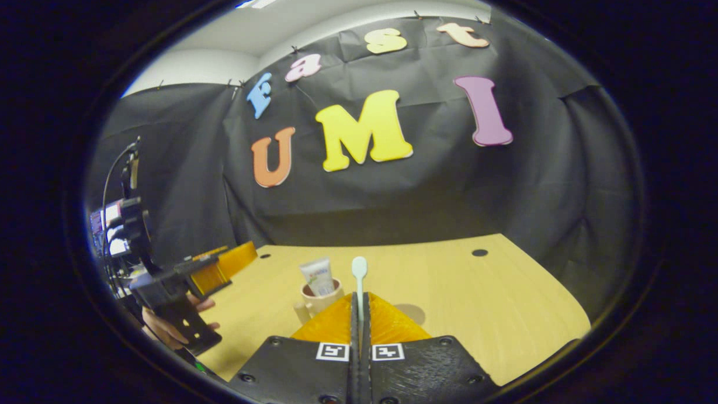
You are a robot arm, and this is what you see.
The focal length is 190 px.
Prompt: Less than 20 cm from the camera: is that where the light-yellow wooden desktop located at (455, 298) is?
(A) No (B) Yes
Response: A

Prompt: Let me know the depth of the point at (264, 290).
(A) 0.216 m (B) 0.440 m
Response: B

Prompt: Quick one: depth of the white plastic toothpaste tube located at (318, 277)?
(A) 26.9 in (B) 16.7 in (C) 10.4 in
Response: C

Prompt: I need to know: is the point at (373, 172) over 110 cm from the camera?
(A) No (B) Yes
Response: A

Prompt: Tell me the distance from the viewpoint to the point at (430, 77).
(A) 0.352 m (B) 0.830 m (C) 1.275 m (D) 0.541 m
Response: D

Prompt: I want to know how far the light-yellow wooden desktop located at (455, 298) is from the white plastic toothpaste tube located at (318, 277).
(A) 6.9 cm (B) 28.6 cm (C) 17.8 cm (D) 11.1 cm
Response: B

